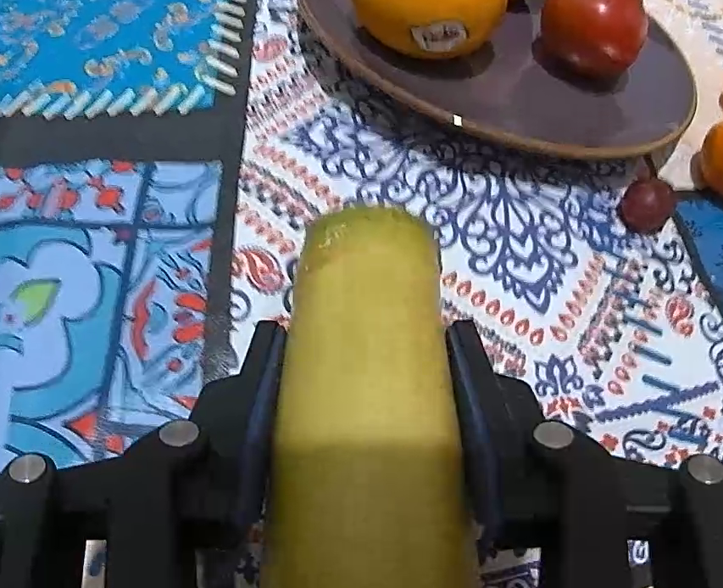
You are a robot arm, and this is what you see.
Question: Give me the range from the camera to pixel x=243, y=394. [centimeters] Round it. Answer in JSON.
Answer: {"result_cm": 9}

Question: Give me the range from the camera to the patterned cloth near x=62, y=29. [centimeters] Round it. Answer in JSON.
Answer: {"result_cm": 20}

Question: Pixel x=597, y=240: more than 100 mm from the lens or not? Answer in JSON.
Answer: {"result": true}

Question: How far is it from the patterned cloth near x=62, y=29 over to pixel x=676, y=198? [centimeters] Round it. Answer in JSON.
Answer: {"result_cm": 30}

